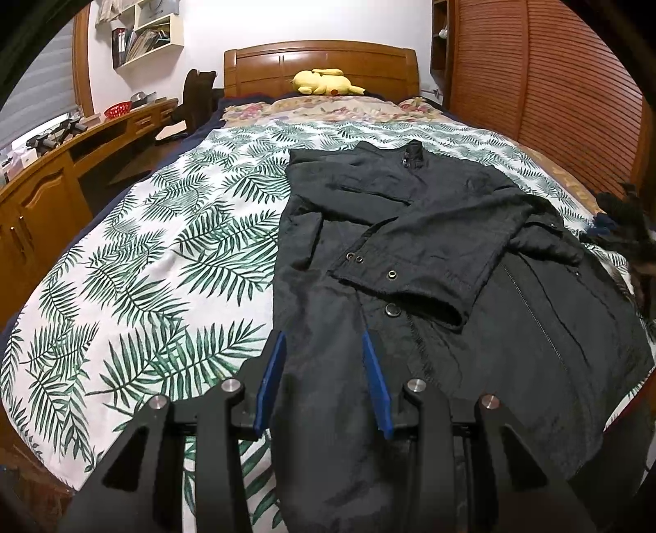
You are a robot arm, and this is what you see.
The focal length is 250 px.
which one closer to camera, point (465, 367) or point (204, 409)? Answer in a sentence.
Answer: Of point (465, 367) and point (204, 409), the one in front from the camera's view is point (204, 409).
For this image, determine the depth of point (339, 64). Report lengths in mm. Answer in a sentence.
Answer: Along the camera's viewing axis, point (339, 64) is 1340 mm out.
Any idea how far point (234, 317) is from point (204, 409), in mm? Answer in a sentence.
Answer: The 3D distance between point (234, 317) and point (204, 409) comes to 150 mm.
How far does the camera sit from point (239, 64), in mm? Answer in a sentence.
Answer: The estimated depth of point (239, 64) from the camera is 1254 mm.
